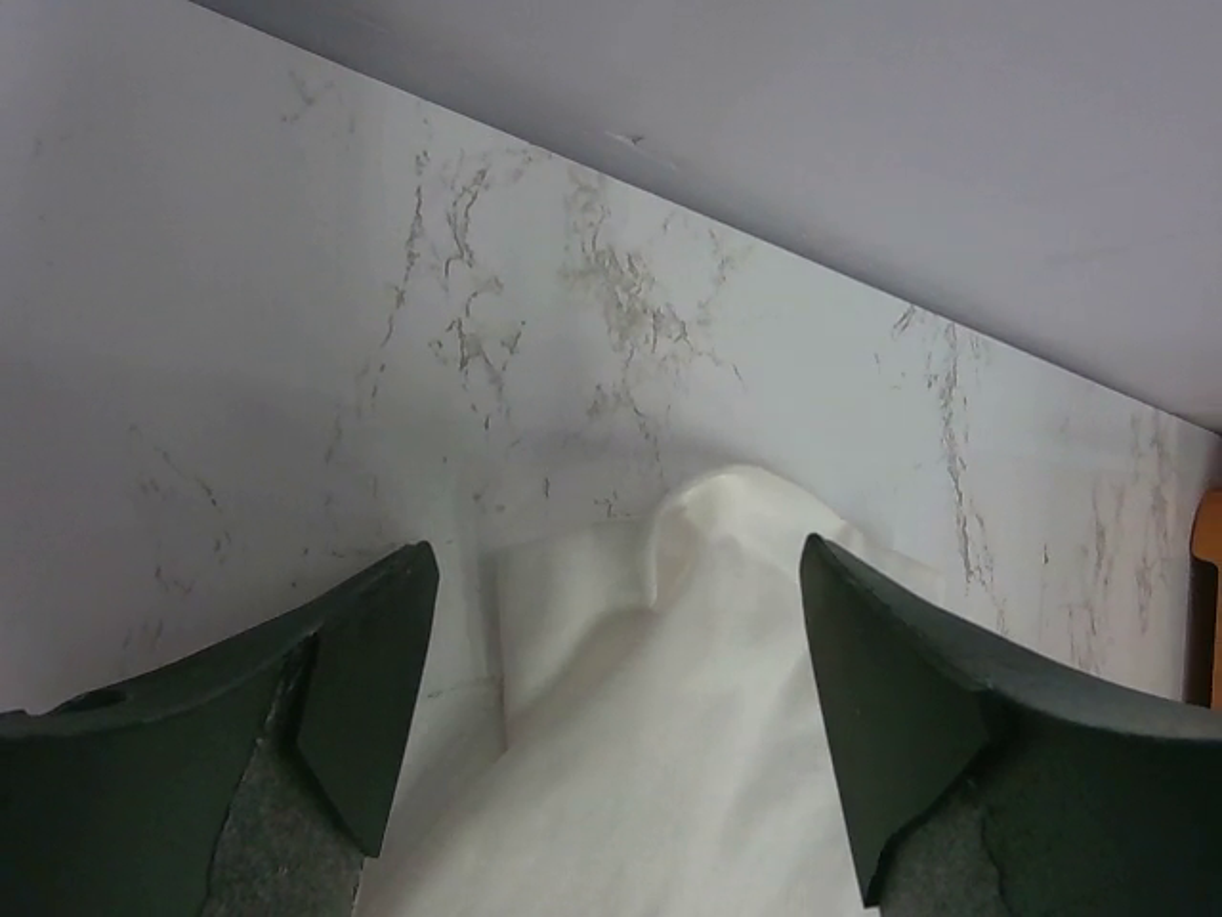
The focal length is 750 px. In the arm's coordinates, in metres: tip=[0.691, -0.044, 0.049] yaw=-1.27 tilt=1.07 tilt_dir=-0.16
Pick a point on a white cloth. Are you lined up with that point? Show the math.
White cloth: at (663, 784)
Where the gripper would land, going straight down: (537, 545)
Offset right in the picture ≈ 0.042 m
Offset up in the picture ≈ -0.065 m
Picture right, in the arm's axes = (cos(yaw), sin(yaw)) = (cos(-1.27), sin(-1.27)) = (0.296, -0.955)
Picture up, in the arm's axes = (-sin(yaw), cos(yaw)) = (0.955, 0.296)
Move = offset right × picture right + offset up × picture up = 0.042 × (0.296, -0.955) + (-0.065) × (0.955, 0.296) = (-0.050, -0.059) m
Target = tip + move = (0.691, -0.044) + (-0.050, -0.059) = (0.641, -0.103) m
Length of the move = √((-0.050)² + (-0.059)²) = 0.077 m
Lined up (within 0.02 m)? 0.077 ≥ 0.02, so no
